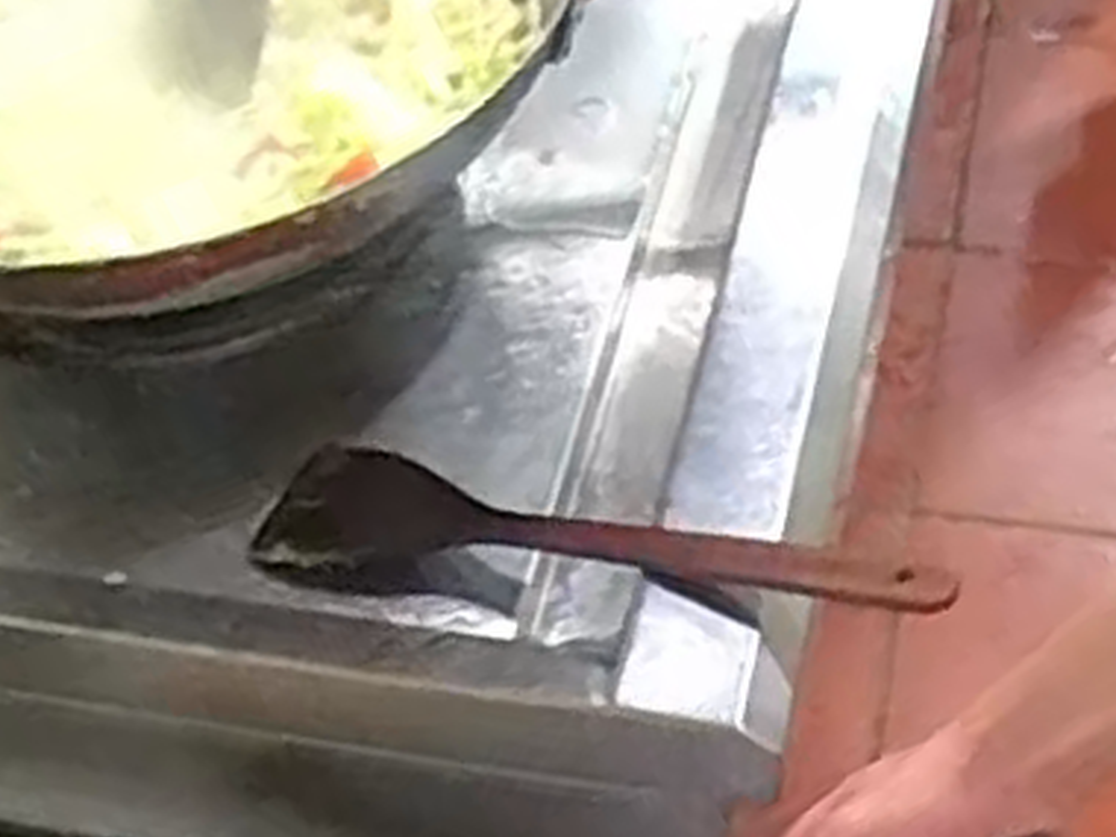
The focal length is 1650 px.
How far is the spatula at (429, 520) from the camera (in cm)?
80.4
